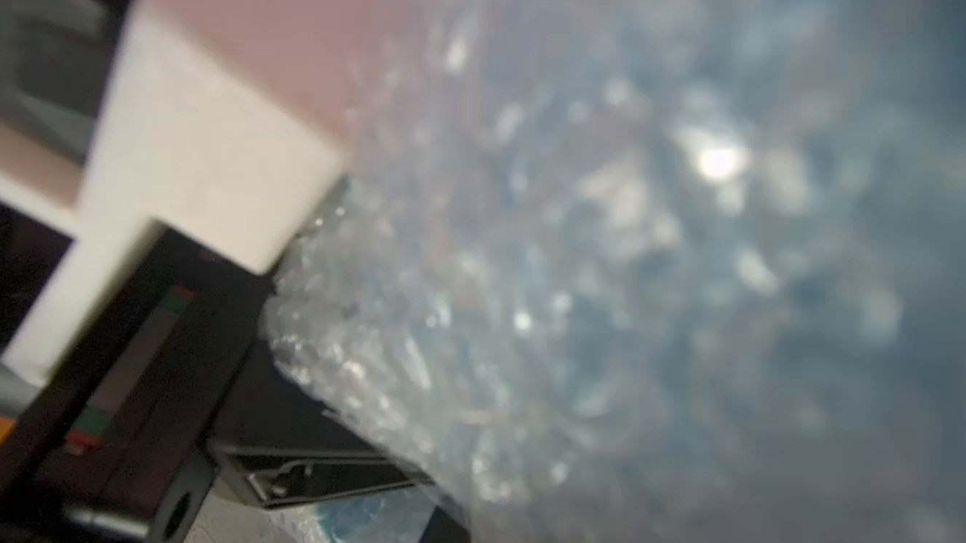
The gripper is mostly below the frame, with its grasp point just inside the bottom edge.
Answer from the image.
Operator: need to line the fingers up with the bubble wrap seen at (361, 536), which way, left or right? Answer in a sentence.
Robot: From the hand's current position, the bubble wrap seen at (361, 536) is to the left.
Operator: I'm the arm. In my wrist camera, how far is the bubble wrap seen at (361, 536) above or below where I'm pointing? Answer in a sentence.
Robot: In the end effector frame, the vertical misalignment between the approach axis and the bubble wrap seen at (361, 536) is 4.2 centimetres down.
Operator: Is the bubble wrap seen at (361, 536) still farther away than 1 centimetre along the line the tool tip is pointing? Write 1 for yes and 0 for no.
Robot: 1
